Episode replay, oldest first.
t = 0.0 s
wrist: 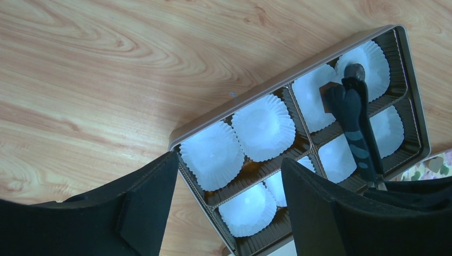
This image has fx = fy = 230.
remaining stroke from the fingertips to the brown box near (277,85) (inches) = 5.0
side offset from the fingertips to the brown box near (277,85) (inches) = right: 2.1
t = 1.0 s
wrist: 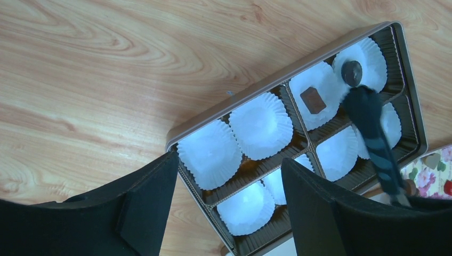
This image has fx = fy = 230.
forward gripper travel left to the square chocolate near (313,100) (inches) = 6.2
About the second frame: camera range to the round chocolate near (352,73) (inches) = 12.4
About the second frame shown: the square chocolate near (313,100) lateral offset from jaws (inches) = right: 4.4
